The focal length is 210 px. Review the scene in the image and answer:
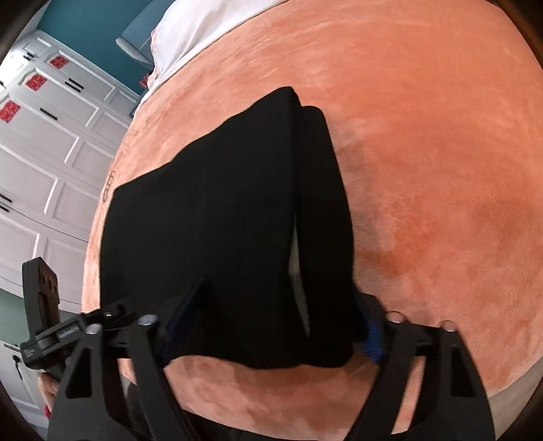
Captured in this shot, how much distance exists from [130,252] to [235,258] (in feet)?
0.49

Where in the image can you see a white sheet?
[203, 26]

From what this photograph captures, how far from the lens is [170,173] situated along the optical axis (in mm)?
185

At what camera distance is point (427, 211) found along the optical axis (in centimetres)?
9.6

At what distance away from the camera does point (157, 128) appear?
45.9 centimetres

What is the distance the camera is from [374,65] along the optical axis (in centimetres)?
15.3

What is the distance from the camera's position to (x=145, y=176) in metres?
0.22

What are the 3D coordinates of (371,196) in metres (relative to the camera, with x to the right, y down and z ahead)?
(0.065, -0.015, 0.120)

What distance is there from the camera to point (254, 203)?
11.2 cm

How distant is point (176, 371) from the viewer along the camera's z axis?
0.15 m

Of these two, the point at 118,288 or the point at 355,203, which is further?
the point at 118,288

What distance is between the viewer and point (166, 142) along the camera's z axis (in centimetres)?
36.5

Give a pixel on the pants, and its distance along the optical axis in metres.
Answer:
[221, 221], 0.124 metres

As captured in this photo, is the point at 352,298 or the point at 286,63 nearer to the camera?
the point at 352,298

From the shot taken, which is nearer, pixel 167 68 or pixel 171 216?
pixel 171 216

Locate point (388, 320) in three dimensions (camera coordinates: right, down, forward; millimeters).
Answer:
(48, 40, 67)

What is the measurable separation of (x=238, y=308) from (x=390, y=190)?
0.369 feet

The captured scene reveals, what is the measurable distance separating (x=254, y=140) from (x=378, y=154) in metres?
0.09

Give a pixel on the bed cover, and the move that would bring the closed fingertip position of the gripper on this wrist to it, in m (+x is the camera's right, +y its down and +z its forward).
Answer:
(441, 152), offset (0.115, -0.082, -0.031)
